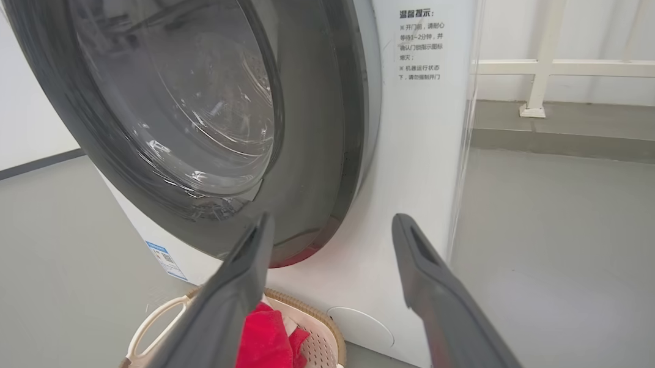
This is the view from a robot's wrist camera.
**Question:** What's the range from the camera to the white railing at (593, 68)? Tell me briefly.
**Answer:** Looks like 37.3 inches.

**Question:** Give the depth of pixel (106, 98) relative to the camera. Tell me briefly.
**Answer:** About 16.6 inches from the camera.

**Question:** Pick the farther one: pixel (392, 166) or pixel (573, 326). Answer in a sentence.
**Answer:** It's pixel (573, 326).

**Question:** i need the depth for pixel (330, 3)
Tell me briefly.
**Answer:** Approximately 7.4 inches.

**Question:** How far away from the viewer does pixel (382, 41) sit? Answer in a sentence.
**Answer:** Pixel (382, 41) sits about 9.2 inches away.

